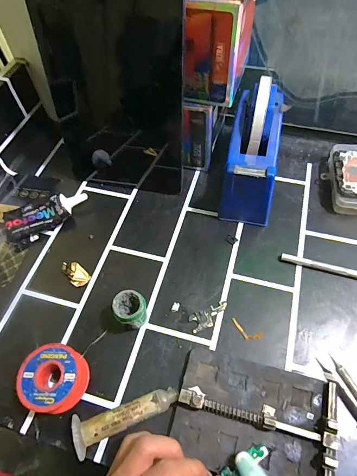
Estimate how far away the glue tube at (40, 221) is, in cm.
38.6
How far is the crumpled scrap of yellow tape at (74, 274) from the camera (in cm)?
34.8
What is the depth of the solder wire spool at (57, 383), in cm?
28.2
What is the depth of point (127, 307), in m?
0.294
